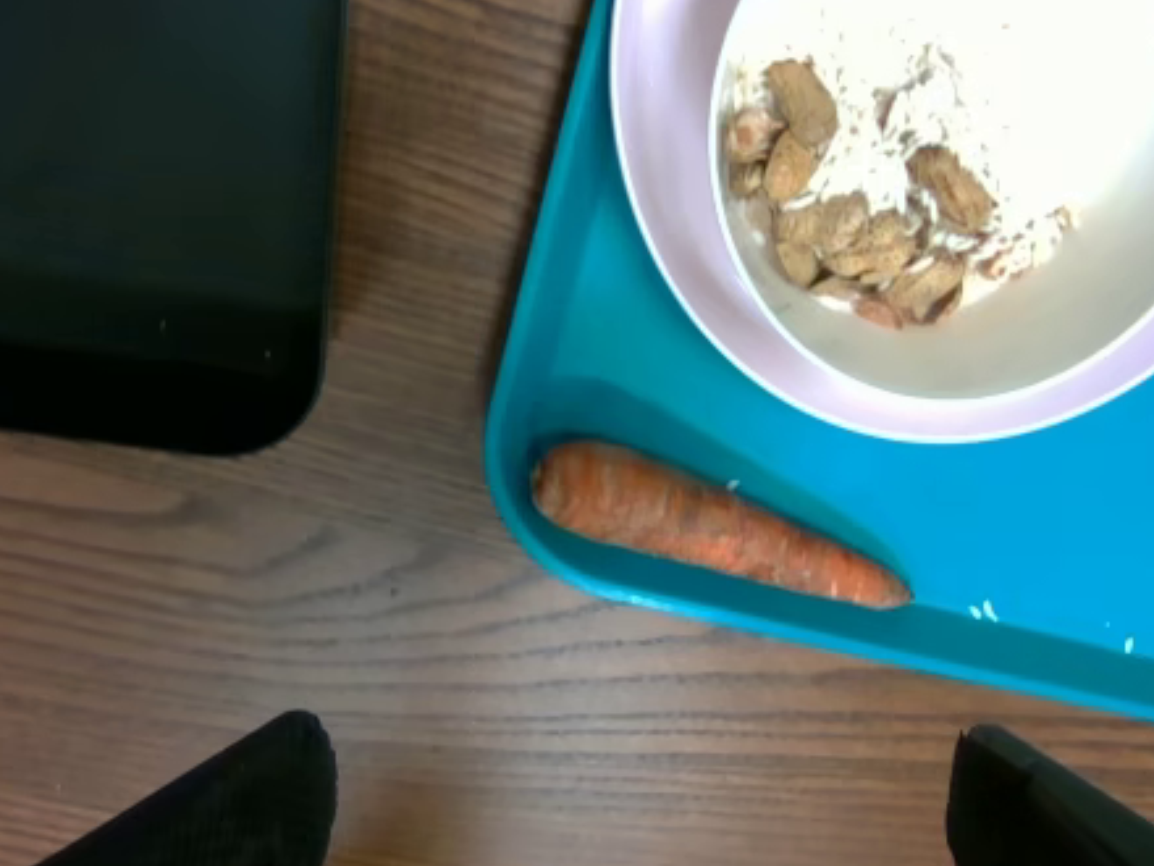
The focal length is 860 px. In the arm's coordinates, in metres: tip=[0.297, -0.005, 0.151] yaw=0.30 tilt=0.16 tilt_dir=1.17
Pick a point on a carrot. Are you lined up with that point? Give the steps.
Carrot: at (617, 497)
Where the gripper would land: (585, 394)
Gap right in the image ≈ 0.007 m
Gap up in the image ≈ -0.021 m
Image right, in the arm's axes = (cos(yaw), sin(yaw)) = (cos(0.30), sin(0.30)) = (0.955, 0.296)
Image up, in the arm's axes = (-sin(yaw), cos(yaw)) = (-0.296, 0.955)
Move = gap right · image right + gap up · image up = 0.007 · (0.955, 0.296) + (-0.021) · (-0.296, 0.955) = (0.013, -0.018) m
Target = tip + move = (0.297, -0.005) + (0.013, -0.018) = (0.310, -0.023) m
Distance to move = √(0.013² + (-0.018)²) = 0.022 m
Lined up (within 0.02 m)? 0.022 ≥ 0.02, so no
